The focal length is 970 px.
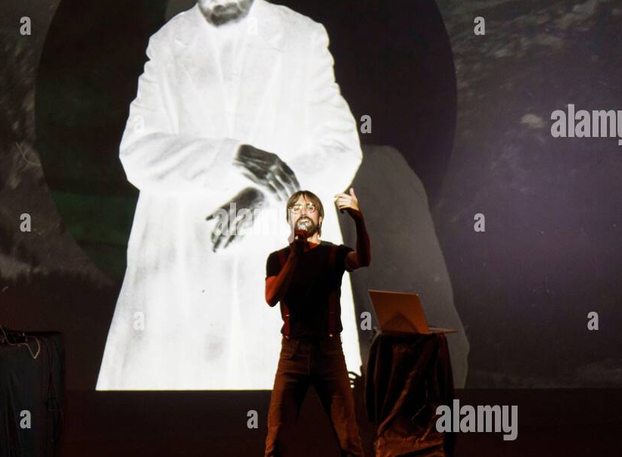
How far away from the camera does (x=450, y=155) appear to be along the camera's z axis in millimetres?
5640

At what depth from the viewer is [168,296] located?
5506 millimetres

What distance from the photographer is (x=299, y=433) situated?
5.62 meters

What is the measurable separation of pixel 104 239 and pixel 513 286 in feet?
7.83

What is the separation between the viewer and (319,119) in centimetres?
558

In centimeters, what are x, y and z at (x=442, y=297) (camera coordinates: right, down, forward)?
(76, 40, 562)

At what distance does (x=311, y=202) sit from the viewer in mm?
4287

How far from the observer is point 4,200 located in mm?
5537

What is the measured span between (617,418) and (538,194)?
1379 mm

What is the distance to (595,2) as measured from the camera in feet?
18.8

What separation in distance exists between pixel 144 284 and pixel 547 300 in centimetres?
233

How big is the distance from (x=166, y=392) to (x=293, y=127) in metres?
1.69

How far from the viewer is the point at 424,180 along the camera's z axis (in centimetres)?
563

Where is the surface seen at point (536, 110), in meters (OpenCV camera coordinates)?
(1.29, -0.68, 5.68)

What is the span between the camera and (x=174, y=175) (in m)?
5.55

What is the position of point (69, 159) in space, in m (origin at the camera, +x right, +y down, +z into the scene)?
(-1.40, -0.40, 5.56)

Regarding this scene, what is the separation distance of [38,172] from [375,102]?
6.56 ft

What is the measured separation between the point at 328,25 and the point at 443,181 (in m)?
1.12
